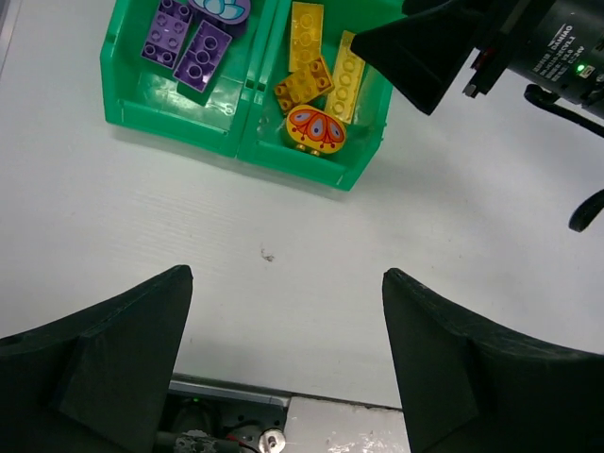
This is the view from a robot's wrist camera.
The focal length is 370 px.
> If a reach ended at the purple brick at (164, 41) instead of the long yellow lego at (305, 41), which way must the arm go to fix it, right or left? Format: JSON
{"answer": "right"}
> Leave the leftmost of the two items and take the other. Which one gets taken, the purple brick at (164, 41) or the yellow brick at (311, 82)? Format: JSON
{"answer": "the yellow brick"}
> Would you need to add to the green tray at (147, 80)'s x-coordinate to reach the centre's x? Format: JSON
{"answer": "yes"}
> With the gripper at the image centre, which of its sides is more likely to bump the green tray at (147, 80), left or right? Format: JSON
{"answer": "left"}
